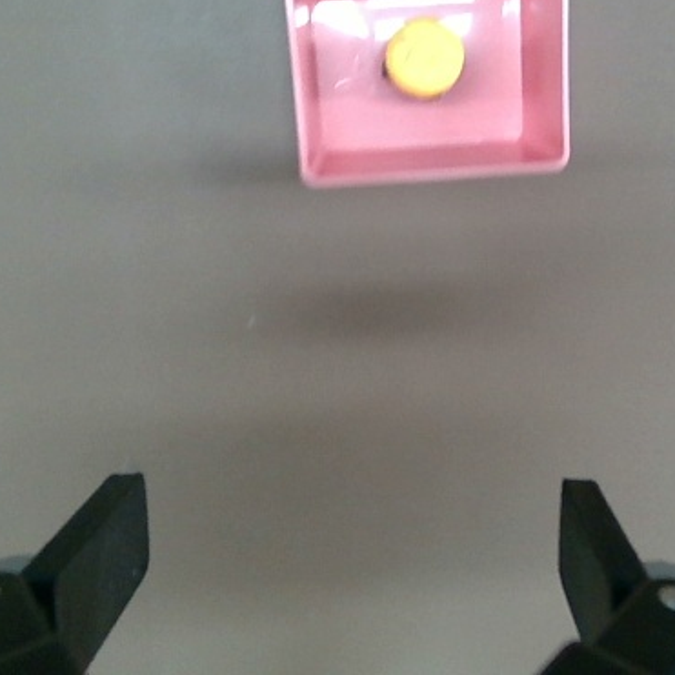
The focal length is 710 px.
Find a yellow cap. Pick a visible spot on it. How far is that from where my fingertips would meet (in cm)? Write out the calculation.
Where the fingertips would meet: at (360, 497), depth ≈ 16.4 cm
Yellow cap: at (424, 51), depth ≈ 34.9 cm
Ahead = object depth − fingertip depth = 34.9 − 16.4 = 18.5 cm
Right of the fingertips ≈ 2.0 cm
Down from the fingertips ≈ -15.4 cm
Distance = √(ahead² + right² + down²) = √(18.5² + 2.0² + (-15.4)²) = 24.2 cm
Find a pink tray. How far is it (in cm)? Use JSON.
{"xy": [501, 120], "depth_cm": 43.9}
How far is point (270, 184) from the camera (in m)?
0.437
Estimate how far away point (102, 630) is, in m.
0.128
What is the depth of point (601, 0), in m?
0.429
